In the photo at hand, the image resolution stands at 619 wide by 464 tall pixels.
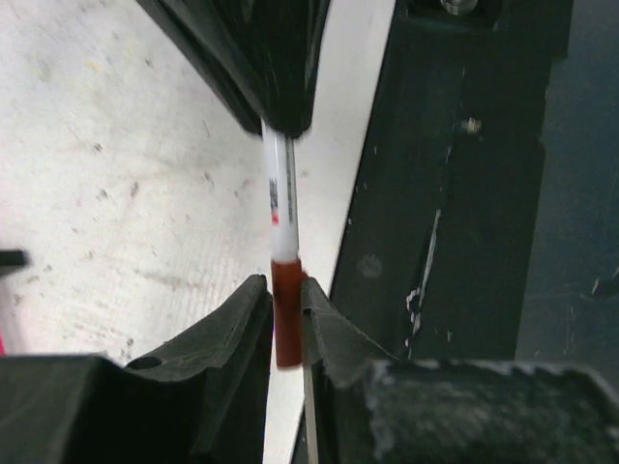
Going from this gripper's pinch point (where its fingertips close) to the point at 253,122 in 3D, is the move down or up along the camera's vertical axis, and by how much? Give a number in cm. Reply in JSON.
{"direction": "up", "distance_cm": 5.6}

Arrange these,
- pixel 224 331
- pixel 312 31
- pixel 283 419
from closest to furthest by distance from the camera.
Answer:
pixel 224 331
pixel 312 31
pixel 283 419

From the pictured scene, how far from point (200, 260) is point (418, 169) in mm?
171

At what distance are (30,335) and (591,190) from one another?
1.360ft

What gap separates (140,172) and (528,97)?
29.6 cm

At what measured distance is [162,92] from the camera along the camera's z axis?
0.316 metres

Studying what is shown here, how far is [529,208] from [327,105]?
0.542 ft

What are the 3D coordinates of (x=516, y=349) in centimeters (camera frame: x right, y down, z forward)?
(14.2, 8.1, 28.9)

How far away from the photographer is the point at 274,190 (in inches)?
5.50

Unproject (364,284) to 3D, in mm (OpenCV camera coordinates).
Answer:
(38, 37, 295)

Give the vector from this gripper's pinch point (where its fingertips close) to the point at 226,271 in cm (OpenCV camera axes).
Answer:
(-4.9, 0.9, 14.6)

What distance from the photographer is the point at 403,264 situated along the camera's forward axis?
11.72 inches

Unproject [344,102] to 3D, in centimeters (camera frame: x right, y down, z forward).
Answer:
(2.6, -9.7, 31.7)

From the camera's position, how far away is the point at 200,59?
13.2 cm

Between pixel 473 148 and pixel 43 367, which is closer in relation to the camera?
pixel 43 367

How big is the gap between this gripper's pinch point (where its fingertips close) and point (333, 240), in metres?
0.154

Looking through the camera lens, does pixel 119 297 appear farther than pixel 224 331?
Yes

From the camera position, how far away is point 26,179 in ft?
0.994

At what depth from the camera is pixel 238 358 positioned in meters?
0.082

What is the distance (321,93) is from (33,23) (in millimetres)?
236

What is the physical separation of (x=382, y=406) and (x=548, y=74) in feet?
1.199

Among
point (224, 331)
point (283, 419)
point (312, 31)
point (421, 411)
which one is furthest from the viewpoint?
point (283, 419)

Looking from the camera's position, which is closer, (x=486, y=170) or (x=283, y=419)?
(x=283, y=419)

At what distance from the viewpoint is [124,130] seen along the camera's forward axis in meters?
0.310

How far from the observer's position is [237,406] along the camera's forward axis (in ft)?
0.249

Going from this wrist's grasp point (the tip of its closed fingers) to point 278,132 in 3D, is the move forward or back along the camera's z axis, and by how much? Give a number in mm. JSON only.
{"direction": "back", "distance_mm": 20}

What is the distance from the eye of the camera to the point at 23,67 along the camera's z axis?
12.49 inches
